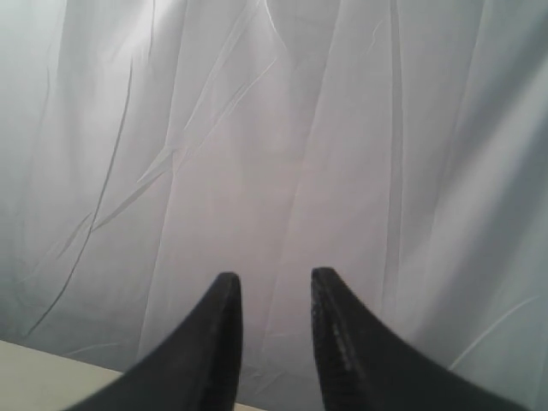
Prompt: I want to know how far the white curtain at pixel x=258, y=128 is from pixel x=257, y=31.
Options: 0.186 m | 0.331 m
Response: 0.186 m

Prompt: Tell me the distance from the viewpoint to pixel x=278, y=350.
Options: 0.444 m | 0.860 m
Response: 0.860 m

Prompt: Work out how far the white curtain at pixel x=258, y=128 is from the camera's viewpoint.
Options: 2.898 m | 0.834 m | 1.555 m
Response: 0.834 m

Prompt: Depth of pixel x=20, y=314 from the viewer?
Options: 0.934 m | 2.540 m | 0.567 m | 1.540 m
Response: 0.934 m

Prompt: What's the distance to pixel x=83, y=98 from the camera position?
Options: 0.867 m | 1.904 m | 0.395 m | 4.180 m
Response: 0.867 m

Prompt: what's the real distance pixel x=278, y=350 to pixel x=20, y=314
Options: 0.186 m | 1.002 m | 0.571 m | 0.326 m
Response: 0.571 m

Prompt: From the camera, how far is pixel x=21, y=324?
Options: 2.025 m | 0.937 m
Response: 0.937 m

